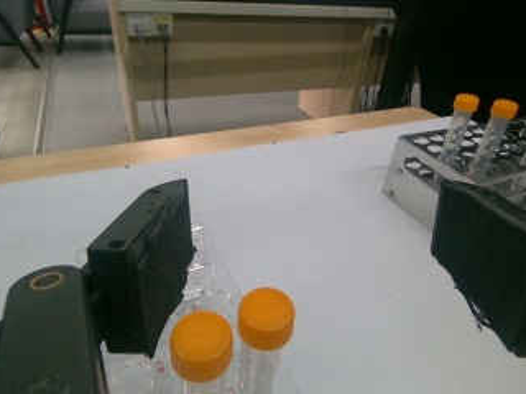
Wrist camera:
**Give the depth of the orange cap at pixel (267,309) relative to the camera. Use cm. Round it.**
13

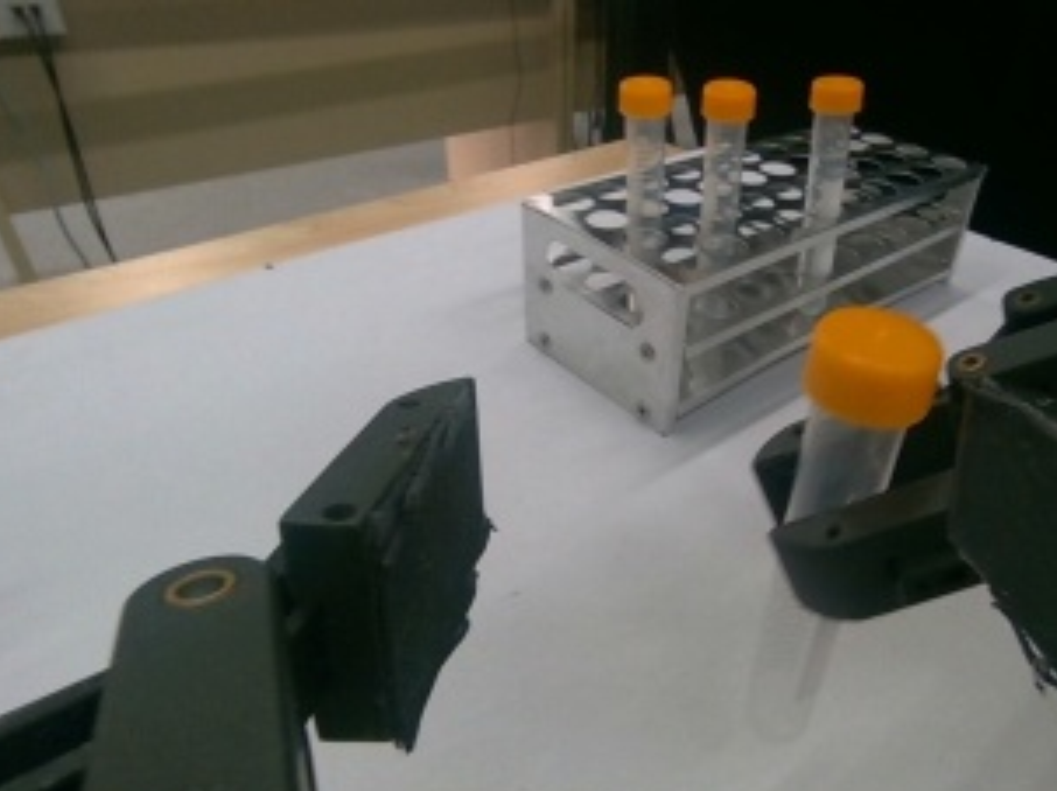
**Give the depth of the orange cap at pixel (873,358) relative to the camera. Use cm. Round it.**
12

